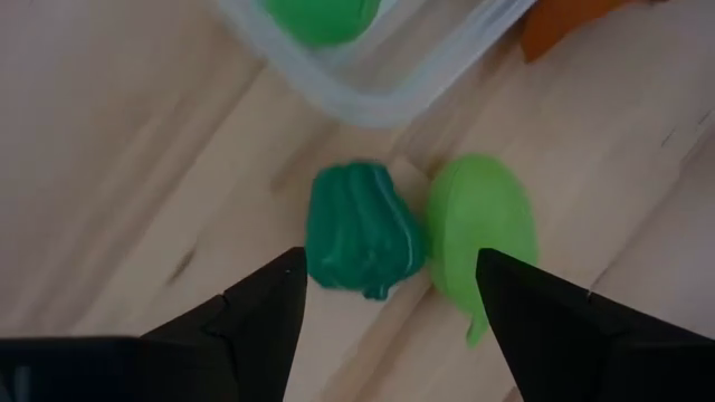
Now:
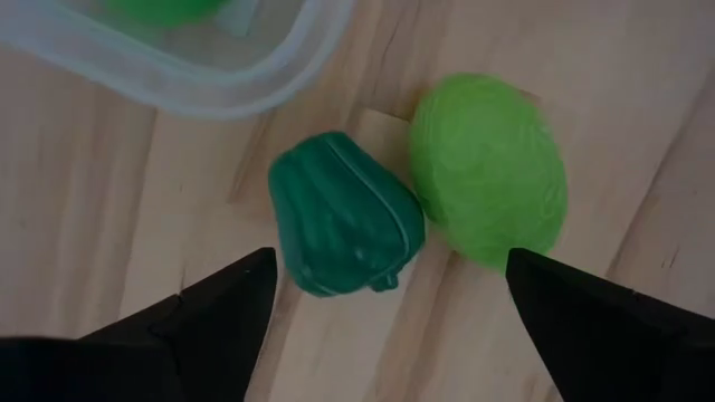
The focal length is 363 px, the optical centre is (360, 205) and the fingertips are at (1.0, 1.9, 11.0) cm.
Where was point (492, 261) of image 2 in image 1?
[462, 303]
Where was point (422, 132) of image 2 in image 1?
[445, 185]
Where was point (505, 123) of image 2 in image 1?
[507, 198]
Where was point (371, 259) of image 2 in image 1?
[380, 266]
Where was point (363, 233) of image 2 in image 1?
[381, 244]
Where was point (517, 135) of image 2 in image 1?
[513, 210]
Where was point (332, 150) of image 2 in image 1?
[375, 177]
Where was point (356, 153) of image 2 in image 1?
[393, 184]
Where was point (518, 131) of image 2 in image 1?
[514, 207]
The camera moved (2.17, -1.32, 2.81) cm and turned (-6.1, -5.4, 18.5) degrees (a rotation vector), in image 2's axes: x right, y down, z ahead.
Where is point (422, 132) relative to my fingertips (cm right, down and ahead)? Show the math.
In image 1: (445, 185)
Lens distortion: small
Corrected for the turn = (445, 185) rotated by (6.1, 5.4, -18.5) degrees = (465, 113)
Shift in x = 465 − 422 = 43 px
Pixels from centre = 465 − 360 = 105 px
Depth = (focal length × move right − pixels from centre × move ahead) ÷ shift = (363 × 2.17 − 105 × 2.81) ÷ 43 = (787.71 − 295.05) ÷ 43 = 492.66 ÷ 43 = 11.5 cm
Right of the camera = (x − centre x) × depth ÷ focal length = (422 − 360) × 11.5 ÷ 363 = 2.0 cm
Down from the camera = (y − centre y) × depth ÷ focal length = (132 − 205) × 11.5 ÷ 363 = -2.3 cm
Offset = (right, down, depth) − fingertips = (2.0, -2.3, 11.5) − (1.0, 1.9, 11.0) = (1.0, -4.2, 0.5) cm
Between the fingers? no
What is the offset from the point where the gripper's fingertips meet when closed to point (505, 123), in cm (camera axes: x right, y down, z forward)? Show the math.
In image 1: (507, 198)
Lens distortion: small
Corrected for the turn = (507, 198) rotated by (6.1, 5.4, -18.5) degrees = (534, 104)
Shift in x = 534 − 505 = 29 px
Pixels from centre = 534 − 360 = 174 px
Depth = (focal length × move right − pixels from centre × move ahead) ÷ shift = (363 × 2.17 − 174 × 2.81) ÷ 29 = (787.71 − 488.94) ÷ 29 = 298.77 ÷ 29 = 10.3 cm
Right of the camera = (x − centre x) × depth ÷ focal length = (505 − 360) × 10.3 ÷ 363 = 4.1 cm
Down from the camera = (y − centre y) × depth ÷ focal length = (123 − 205) × 10.3 ÷ 363 = -2.3 cm
Offset = (right, down, depth) − fingertips = (4.1, -2.3, 10.3) − (1.0, 1.9, 11.0) = (3.1, -4.2, -0.7) cm
Between the fingers? no
